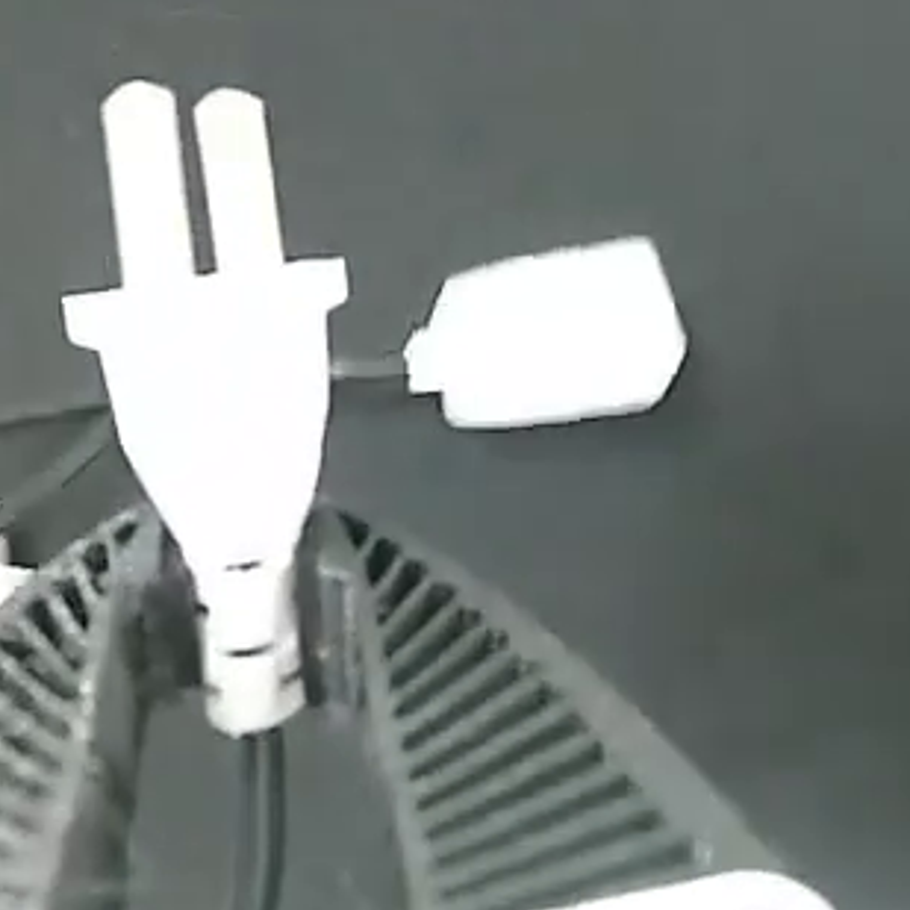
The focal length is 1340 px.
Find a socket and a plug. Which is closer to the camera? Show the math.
Socket: at (552, 337), depth ≈ 28.5 cm
Plug: at (204, 337), depth ≈ 11.0 cm
Compare the depths: 11.0 < 28.5
Answer: plug
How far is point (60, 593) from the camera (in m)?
0.111
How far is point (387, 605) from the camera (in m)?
0.113
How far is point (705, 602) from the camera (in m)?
0.274
